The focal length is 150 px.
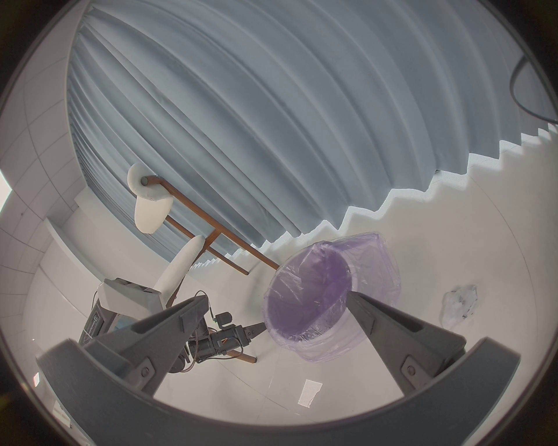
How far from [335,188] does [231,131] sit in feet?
1.64

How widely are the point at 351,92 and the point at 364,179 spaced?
0.30 meters

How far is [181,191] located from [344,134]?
983mm

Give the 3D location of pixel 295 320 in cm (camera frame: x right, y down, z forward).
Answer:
(3.9, 21.4, 29.4)

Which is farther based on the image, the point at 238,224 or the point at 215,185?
the point at 238,224

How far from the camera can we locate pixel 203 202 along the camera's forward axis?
0.90 meters

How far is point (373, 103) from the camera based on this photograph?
32.7 cm

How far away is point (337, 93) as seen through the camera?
37.6 centimetres

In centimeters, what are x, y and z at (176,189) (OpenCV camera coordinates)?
(-38.6, -12.9, 49.8)

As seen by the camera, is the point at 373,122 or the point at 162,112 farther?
the point at 162,112

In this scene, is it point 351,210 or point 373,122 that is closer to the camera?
point 373,122

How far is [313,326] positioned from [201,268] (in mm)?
2088

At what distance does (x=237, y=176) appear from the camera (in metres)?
0.63

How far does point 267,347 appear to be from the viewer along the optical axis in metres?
0.49

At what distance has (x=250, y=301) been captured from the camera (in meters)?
0.76

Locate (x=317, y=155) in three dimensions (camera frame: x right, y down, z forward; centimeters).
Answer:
(16.1, -27.4, 56.5)

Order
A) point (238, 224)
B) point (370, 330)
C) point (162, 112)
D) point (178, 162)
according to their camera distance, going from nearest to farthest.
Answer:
point (370, 330) → point (162, 112) → point (178, 162) → point (238, 224)

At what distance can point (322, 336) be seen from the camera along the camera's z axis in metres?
0.20

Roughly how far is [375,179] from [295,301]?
1.675 feet

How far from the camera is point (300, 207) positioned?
0.71 m

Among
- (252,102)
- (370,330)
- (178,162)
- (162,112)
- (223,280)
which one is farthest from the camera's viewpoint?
(223,280)

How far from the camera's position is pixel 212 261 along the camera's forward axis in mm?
1641

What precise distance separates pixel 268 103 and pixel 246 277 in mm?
957
